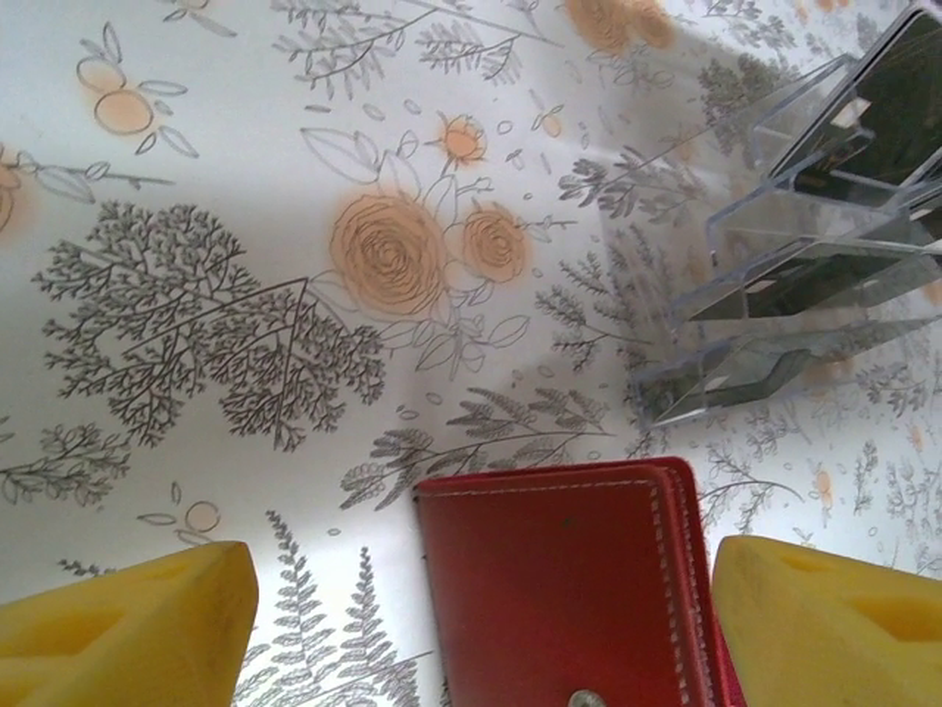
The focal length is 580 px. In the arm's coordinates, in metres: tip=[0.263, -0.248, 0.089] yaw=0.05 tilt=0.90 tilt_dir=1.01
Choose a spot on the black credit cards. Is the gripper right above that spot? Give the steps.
Black credit cards: pixel (900, 89)
Where the gripper would land: (324, 539)
Gap right in the picture ~ 0.131 m
Gap up in the picture ~ 0.128 m
Picture right, in the arm's axes = (cos(yaw), sin(yaw)) = (cos(0.05), sin(0.05)) = (0.999, 0.050)
Picture up, in the arm's axes = (-sin(yaw), cos(yaw)) = (-0.050, 0.999)
Move = gap right * picture right + gap up * picture up = 0.131 * (0.999, 0.050) + 0.128 * (-0.050, 0.999) = (0.124, 0.134) m
Target = tip + move = (0.263, -0.248) + (0.124, 0.134) = (0.387, -0.114) m
Distance to move = sqrt(0.124**2 + 0.134**2) = 0.183 m
Lined up (within 0.02 m)? 0.183 >= 0.02, so no
